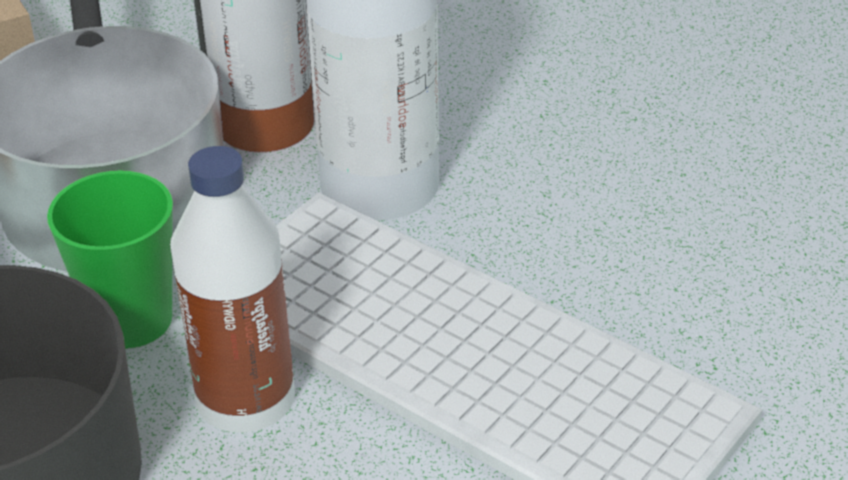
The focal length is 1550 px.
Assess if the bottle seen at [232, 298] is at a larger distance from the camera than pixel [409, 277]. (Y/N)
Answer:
N
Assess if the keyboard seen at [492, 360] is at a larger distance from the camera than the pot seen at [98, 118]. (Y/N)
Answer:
N
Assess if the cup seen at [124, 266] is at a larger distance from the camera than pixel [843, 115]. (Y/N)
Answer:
N
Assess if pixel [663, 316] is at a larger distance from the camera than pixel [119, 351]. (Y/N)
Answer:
Y
